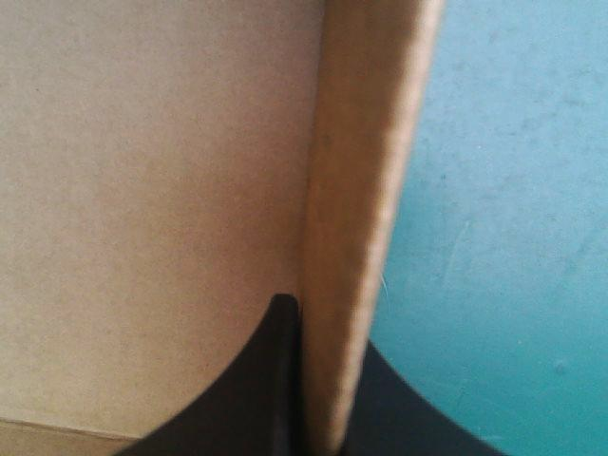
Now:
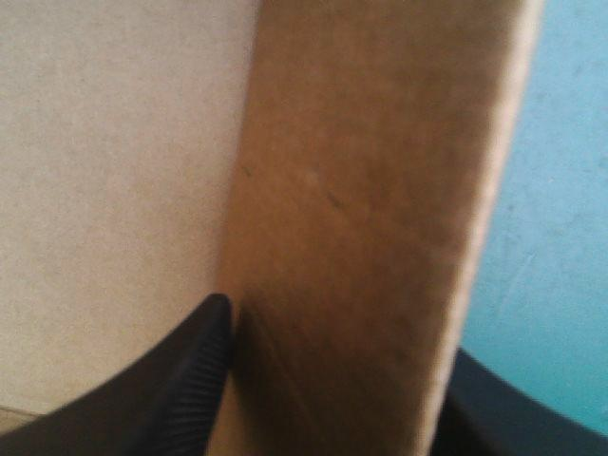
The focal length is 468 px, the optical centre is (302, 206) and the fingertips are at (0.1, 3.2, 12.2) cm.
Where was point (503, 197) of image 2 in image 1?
[434, 167]
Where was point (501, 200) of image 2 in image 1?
[432, 170]
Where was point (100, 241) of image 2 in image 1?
[75, 249]
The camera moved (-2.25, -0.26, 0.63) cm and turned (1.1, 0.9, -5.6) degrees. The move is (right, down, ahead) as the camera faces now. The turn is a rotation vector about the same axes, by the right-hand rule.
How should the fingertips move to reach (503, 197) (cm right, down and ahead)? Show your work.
In image 1: (434, 167)
Lens distortion: small
Corrected for the turn = (434, 167) rotated by (-1.1, -0.9, 5.6) degrees = (429, 189)
Disparity in x = 429 - 503 = -74 px
Pixels from centre = 429 - 302 = 127 px
Depth = (focal length * move right - pixels from centre * move ahead) / disparity = (468 * (-2.25) - 127 * 0.63) / (-74) = (-1053 - 80.01) / (-74) = -1133.01 / (-74) = 15.3 cm
Right of the camera = (x - centre x) * depth / focal length = (503 - 302) * 15.3 / 468 = 6.6 cm
Down from the camera = (y - centre y) * depth / focal length = (197 - 206) * 15.3 / 468 = -0.3 cm
Offset = (right, down, depth) - fingertips = (6.6, -0.3, 15.3) - (0.1, 3.2, 12.2) = (6.5, -3.5, 3.1) cm
Between the fingers? no
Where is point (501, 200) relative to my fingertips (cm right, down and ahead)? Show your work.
In image 1: (432, 170)
Lens distortion: small
Corrected for the turn = (432, 170) rotated by (-1.1, -0.9, 5.6) degrees = (426, 192)
Disparity in x = 426 - 501 = -75 px
Pixels from centre = 426 - 302 = 124 px
Depth = (focal length * move right - pixels from centre * move ahead) / disparity = (468 * (-2.25) - 124 * 0.63) / (-75) = (-1053 - 78.12) / (-75) = -1131.12 / (-75) = 15.1 cm
Right of the camera = (x - centre x) * depth / focal length = (501 - 302) * 15.1 / 468 = 6.4 cm
Down from the camera = (y - centre y) * depth / focal length = (200 - 206) * 15.1 / 468 = -0.2 cm
Offset = (right, down, depth) - fingertips = (6.4, -0.2, 15.1) - (0.1, 3.2, 12.2) = (6.3, -3.4, 2.9) cm
Between the fingers? no
